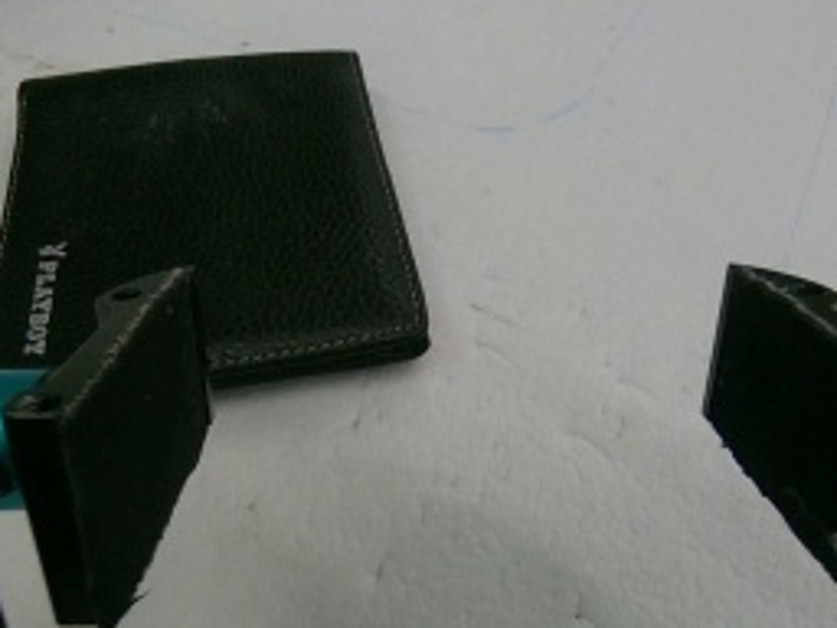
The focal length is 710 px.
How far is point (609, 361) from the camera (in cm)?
16.2
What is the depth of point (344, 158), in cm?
18.1
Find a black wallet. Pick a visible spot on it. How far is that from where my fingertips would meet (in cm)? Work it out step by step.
Where the fingertips would meet: at (457, 390), depth ≈ 11.2 cm
Black wallet: at (197, 161), depth ≈ 18.0 cm
Ahead = object depth − fingertip depth = 18.0 − 11.2 = 6.8 cm
Right of the fingertips ≈ -6.0 cm
Down from the fingertips ≈ -5.4 cm
Distance = √(ahead² + right² + down²) = √(6.8² + (-6.0)² + (-5.4)²) = 10.6 cm
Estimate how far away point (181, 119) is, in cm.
18.9
